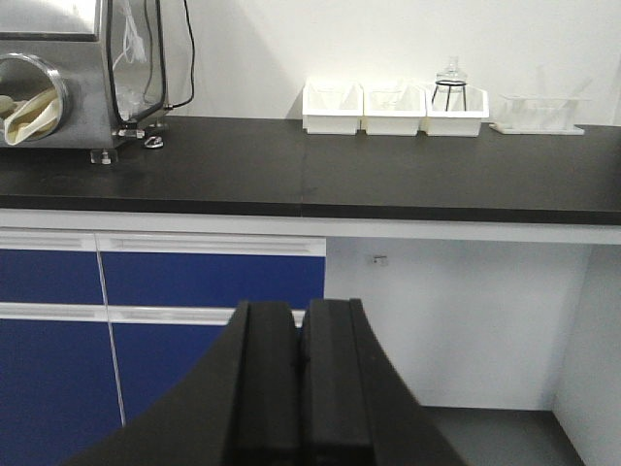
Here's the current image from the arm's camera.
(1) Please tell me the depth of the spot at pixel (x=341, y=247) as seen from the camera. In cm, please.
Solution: 117.4 centimeters
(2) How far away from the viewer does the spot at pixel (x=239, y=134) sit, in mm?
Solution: 1203 millimeters
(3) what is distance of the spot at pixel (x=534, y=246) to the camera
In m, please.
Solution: 1.166 meters
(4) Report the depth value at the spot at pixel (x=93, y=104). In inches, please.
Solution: 34.6 inches
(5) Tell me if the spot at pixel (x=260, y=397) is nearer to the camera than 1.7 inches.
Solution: no
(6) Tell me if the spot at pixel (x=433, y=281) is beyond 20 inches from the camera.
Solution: yes
